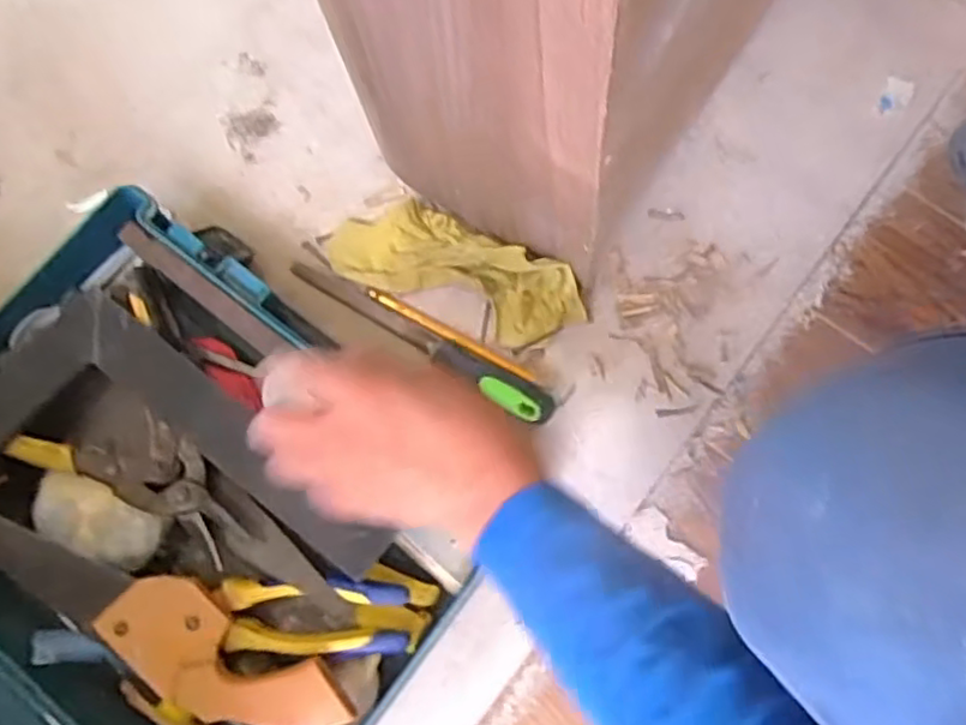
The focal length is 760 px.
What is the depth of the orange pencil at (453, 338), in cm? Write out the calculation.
Edge pixels: (366, 290), (540, 383)
Physical size parallel to the image plane ~ 16.5 cm
Size in the image = sqrt((540 - 366)**2 + (383 - 290)**2) = 197 px
Distance = focal length * physical size / size in the image = 760 * 16.5 / 197 = 63.7 cm
